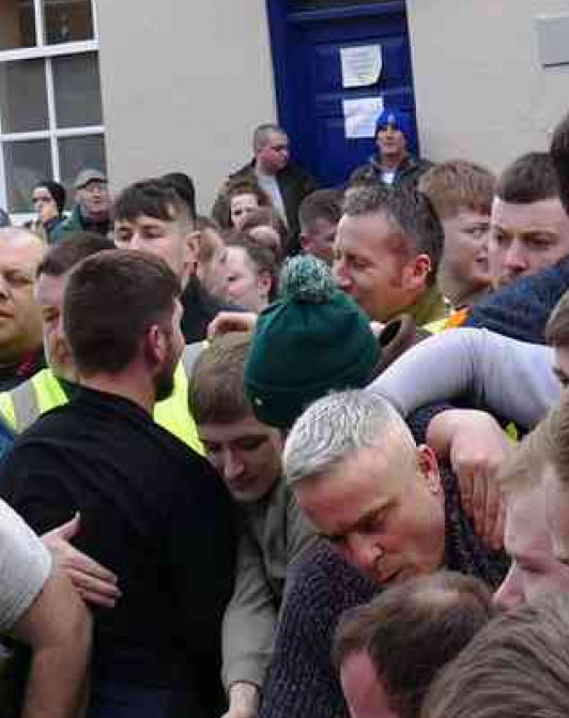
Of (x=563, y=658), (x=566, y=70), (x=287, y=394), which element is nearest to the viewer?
(x=563, y=658)

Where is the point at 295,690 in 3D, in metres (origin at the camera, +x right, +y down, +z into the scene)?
(0.02, 0.60, 3.97)

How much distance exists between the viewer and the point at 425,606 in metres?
3.27

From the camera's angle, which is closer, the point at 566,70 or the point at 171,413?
the point at 171,413

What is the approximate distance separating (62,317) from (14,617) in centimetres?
78

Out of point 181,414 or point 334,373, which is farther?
point 181,414

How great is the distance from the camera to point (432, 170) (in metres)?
7.03

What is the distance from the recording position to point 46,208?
14.0 m

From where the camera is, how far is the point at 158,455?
15.3ft

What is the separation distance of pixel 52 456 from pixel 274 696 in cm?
95

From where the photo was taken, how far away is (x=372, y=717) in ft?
10.7

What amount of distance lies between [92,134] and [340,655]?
11800 mm

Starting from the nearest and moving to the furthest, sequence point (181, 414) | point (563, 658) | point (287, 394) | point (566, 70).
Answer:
point (563, 658) → point (287, 394) → point (181, 414) → point (566, 70)

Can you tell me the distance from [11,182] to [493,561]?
1190 centimetres

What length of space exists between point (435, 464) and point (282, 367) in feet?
1.71

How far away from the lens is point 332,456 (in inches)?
149

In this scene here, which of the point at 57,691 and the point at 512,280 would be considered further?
the point at 512,280

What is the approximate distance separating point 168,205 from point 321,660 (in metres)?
3.48

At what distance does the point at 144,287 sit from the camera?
15.7 feet

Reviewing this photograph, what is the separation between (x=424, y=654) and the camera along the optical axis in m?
3.21

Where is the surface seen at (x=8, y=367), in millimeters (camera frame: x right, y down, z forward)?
(-823, 25, 6560)

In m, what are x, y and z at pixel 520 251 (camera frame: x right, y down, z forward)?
(0.60, -0.27, 5.56)

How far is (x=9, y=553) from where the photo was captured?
14.5 ft
